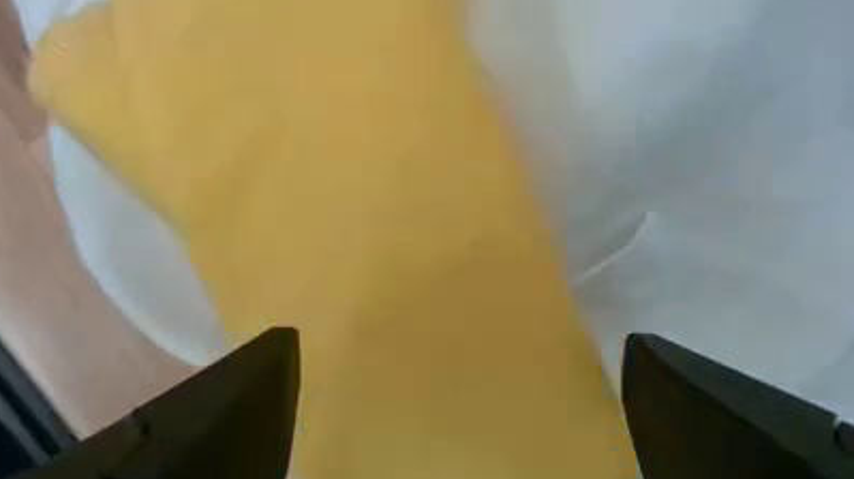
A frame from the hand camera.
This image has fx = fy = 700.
(1) If the white cloth located at <782, 88> were shoved to the right across the picture, would it head toward the edge or the middle?
Options: the middle | the edge
Solution: the edge
(2) To move the white cloth located at <782, 88> toward the frame edge it is already nearest, should the wrist yaw right or left?
Options: left | right
Solution: left
